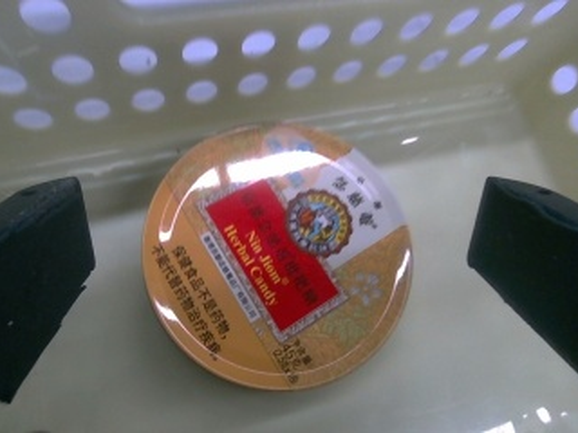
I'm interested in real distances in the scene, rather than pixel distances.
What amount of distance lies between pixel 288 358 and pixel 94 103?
3.18 inches

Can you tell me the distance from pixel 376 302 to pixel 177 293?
0.161ft

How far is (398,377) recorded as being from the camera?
119mm

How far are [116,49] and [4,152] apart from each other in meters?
0.048

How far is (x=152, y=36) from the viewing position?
0.281ft

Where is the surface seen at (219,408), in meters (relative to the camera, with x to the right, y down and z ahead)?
(-0.019, 0.053, 0.107)

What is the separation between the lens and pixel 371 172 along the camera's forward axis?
4.30 inches

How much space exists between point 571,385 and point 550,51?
10.7 centimetres

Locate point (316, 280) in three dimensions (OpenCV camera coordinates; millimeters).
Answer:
(7, 16, 98)

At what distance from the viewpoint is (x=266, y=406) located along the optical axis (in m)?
0.110

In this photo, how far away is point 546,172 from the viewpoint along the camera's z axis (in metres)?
0.147

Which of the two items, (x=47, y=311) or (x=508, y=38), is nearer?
(x=47, y=311)

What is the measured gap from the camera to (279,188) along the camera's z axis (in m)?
0.102

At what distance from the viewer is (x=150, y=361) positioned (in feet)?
0.348

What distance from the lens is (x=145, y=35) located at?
0.085 metres

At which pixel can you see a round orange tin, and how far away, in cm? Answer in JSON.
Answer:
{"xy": [275, 262], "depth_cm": 9.7}

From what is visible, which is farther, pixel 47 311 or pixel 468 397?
pixel 468 397

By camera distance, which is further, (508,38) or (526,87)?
(526,87)
